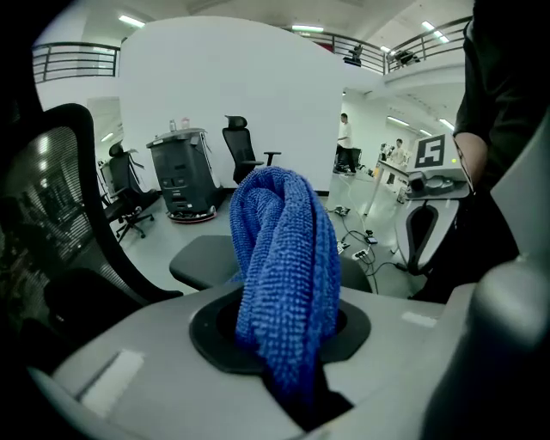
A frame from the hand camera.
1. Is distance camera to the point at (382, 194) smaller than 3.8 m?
Yes
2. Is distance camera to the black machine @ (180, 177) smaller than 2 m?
Yes
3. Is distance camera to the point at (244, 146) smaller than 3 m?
Yes
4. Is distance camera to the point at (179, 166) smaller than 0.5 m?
No
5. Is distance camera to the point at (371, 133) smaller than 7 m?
Yes
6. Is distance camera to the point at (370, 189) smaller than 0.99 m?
No
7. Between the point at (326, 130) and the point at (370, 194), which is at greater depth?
point at (370, 194)
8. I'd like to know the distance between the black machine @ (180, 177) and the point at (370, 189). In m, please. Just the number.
3.30
